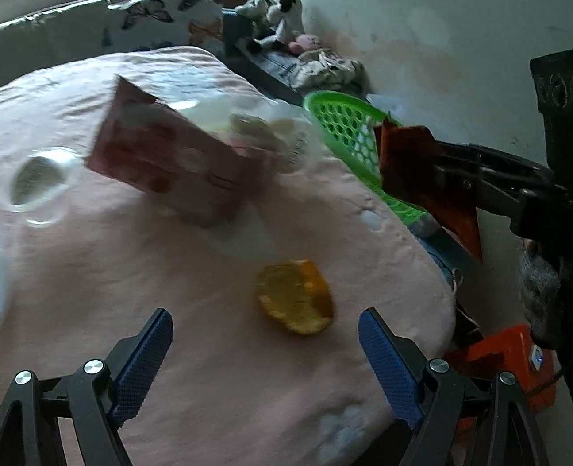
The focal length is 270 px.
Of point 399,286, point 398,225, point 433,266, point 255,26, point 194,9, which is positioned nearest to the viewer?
point 399,286

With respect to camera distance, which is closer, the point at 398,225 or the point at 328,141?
the point at 398,225

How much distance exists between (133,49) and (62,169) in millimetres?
1047

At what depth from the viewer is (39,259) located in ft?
0.409

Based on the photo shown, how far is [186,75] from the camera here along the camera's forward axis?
36.7cm

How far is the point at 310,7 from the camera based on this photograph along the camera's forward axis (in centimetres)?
103.3

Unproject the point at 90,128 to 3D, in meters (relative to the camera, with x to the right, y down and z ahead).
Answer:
(-0.207, -0.115, 0.220)

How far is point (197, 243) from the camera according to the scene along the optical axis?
0.177 metres

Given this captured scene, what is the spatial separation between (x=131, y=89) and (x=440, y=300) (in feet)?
0.966

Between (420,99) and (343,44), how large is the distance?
0.457m

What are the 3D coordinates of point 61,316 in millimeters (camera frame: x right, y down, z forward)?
(-129, 48, 112)

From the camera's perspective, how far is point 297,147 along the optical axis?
23.3 centimetres

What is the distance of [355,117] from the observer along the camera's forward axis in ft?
1.546

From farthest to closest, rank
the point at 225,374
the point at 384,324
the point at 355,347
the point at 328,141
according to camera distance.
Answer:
the point at 328,141
the point at 355,347
the point at 225,374
the point at 384,324

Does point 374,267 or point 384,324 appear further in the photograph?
point 374,267

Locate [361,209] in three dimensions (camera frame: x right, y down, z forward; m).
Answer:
(0.072, -0.023, 0.255)

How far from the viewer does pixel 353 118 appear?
0.473 metres

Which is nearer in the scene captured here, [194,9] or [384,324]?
[384,324]

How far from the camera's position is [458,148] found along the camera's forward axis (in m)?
0.161

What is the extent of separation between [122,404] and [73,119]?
31.7cm

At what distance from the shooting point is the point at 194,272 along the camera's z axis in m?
0.162

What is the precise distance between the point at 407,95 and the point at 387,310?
1.017 meters

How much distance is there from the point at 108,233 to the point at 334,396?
18.0cm
